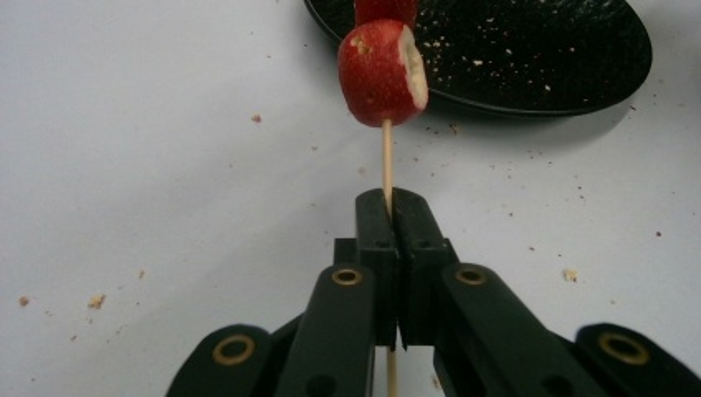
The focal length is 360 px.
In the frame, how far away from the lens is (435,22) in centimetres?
21.7

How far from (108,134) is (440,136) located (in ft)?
0.50

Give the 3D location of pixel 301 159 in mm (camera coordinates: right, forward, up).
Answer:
(-22, 160, 17)

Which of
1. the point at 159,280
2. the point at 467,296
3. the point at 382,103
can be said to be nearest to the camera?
the point at 467,296

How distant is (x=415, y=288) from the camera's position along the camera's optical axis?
0.250 ft

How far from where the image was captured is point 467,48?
205 millimetres

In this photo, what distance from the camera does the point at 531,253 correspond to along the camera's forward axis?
14.6 cm

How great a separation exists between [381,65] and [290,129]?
0.282ft

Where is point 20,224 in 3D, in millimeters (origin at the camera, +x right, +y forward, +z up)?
(-120, 130, -9)

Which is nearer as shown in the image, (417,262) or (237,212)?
(417,262)

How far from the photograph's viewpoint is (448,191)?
0.16m

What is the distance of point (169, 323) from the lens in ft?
0.38

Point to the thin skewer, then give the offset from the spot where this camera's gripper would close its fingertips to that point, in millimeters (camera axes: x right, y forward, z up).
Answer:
(386, 156), offset (0, -12, 19)

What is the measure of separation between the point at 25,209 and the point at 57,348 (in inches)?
2.26

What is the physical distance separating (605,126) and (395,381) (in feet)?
0.61

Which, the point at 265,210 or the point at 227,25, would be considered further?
the point at 227,25

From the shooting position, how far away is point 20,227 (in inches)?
5.09

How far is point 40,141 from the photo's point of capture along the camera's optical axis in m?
0.15
